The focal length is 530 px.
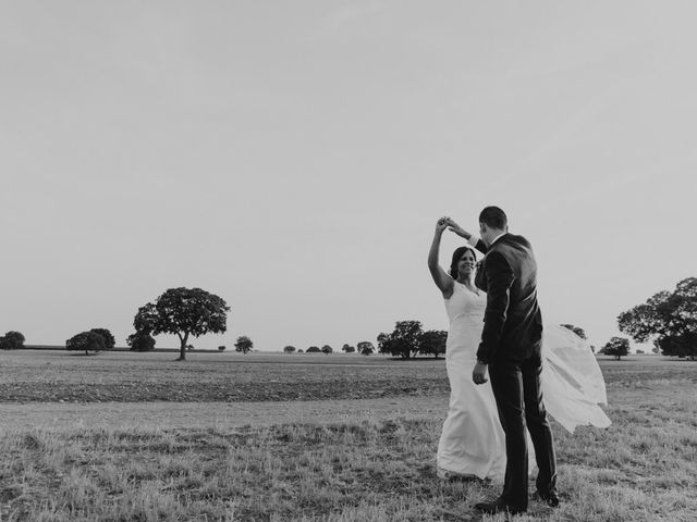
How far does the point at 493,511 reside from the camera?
16.9 ft

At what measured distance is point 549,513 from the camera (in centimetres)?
522

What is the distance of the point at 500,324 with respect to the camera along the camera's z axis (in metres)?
4.97

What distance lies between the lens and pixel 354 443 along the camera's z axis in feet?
28.9

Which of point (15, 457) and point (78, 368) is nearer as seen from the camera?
point (15, 457)

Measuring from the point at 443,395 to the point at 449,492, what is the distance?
1484 centimetres

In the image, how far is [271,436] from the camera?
912 centimetres

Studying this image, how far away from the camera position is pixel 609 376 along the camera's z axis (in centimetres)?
3428

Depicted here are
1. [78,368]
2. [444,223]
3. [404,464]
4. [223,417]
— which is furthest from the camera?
[78,368]

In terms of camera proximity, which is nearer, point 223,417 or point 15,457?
point 15,457

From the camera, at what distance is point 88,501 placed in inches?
206

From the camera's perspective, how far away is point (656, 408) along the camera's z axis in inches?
567

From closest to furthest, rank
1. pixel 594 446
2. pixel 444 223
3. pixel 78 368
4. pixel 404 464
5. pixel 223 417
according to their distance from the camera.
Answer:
pixel 444 223
pixel 404 464
pixel 594 446
pixel 223 417
pixel 78 368

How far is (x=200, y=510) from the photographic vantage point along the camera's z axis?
16.7ft

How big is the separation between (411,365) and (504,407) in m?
57.9

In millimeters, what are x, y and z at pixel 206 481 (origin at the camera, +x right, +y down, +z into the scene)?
(-1605, 2491, 6035)

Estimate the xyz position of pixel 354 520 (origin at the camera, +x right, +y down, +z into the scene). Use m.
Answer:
(0.05, 2.32, 4.77)

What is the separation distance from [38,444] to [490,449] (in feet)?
20.4

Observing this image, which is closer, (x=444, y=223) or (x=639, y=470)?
(x=444, y=223)

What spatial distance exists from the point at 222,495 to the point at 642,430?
8.33 metres

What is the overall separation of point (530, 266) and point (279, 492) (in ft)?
11.6

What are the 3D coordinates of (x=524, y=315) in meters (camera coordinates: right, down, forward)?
(1.72, 0.54, 5.21)

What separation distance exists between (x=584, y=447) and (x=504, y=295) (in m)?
5.09
